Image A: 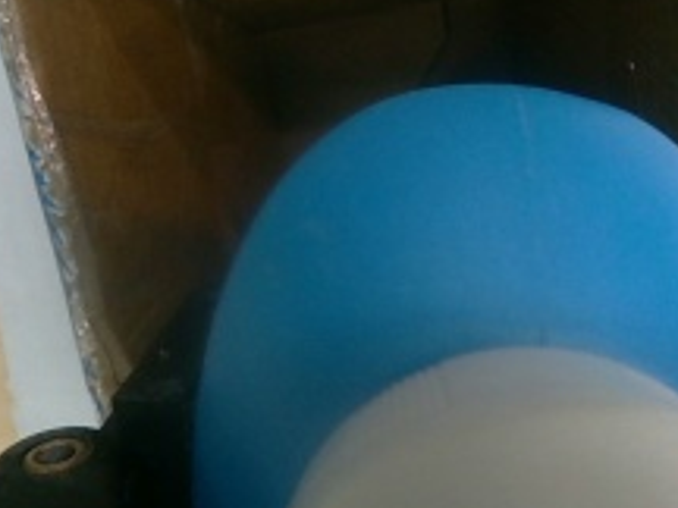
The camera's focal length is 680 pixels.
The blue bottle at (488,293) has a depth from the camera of 3.1 in.
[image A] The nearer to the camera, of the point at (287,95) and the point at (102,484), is the point at (102,484).
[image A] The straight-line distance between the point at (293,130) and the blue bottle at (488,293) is 7.6 in.
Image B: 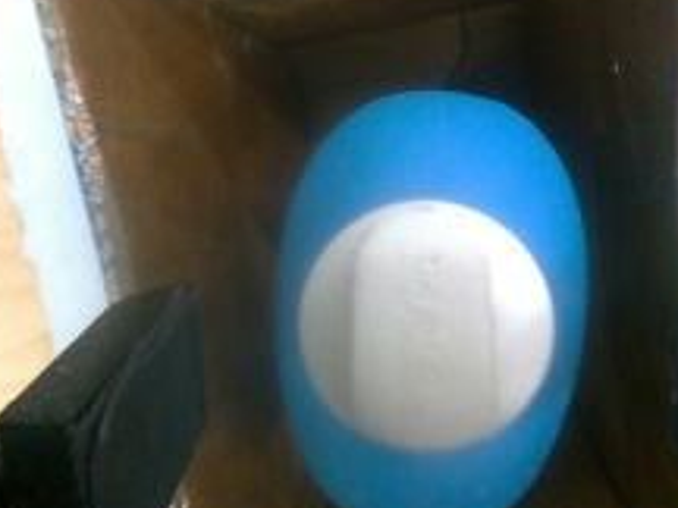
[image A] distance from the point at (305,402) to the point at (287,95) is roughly 7.7 in
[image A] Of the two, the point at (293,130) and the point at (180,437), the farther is the point at (293,130).
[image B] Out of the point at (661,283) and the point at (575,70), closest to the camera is the point at (661,283).
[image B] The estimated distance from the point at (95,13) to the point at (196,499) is 3.6 in.
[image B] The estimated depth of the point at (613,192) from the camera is 5.7 in.
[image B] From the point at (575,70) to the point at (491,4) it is 3.5 in.
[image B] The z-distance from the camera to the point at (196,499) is 5.1 in.
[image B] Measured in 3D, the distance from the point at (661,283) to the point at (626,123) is 1.4 in.
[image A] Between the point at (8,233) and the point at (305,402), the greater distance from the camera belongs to the point at (8,233).
